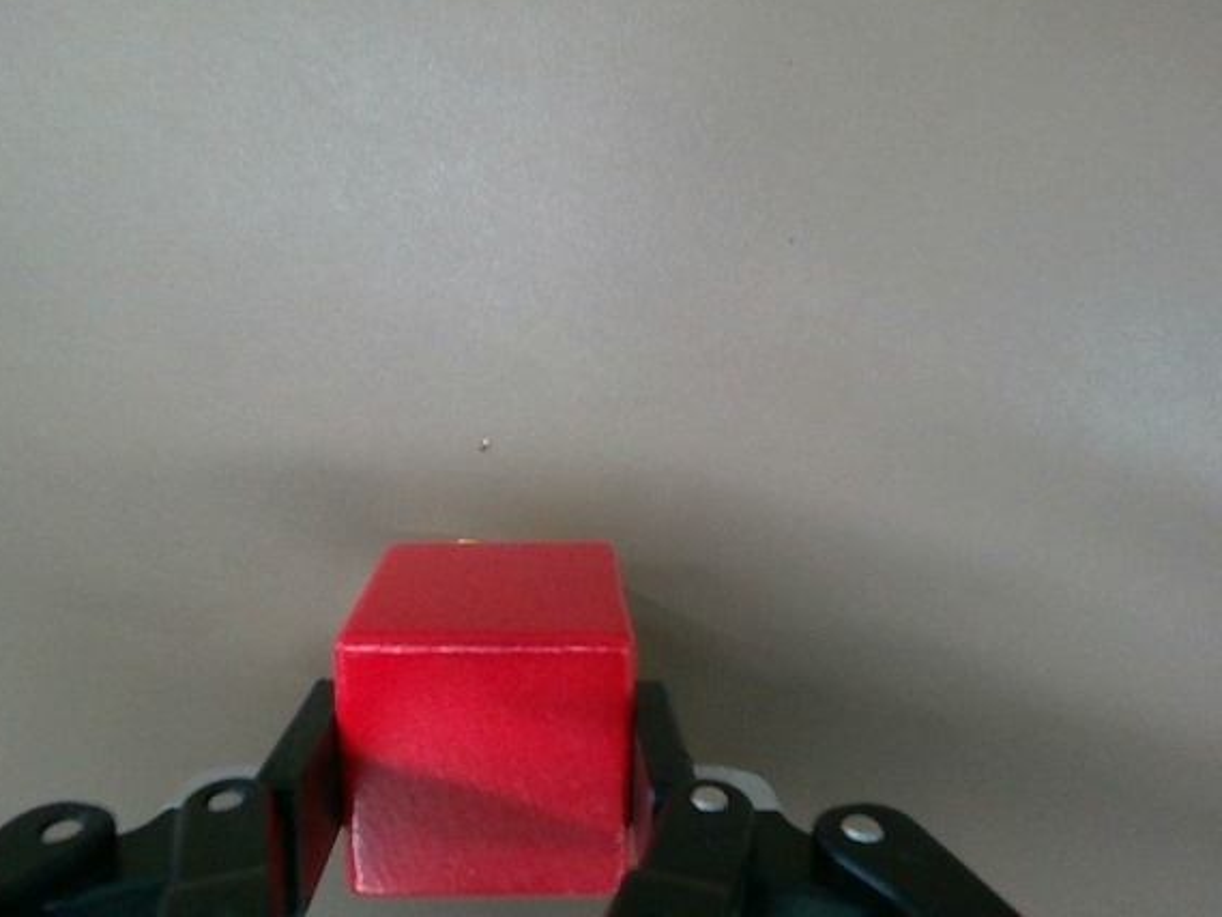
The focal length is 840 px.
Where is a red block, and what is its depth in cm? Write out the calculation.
Location: (484, 658)
Edges: (338, 719), (632, 719)
Span in the image = 632 - 338 = 294 px
True span ≈ 4.8 cm
Depth = focal length × true span / span in the image = 840 × 4.8 / 294 = 13.7 cm
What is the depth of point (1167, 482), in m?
0.265
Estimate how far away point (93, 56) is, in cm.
25.5
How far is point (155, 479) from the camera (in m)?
0.266
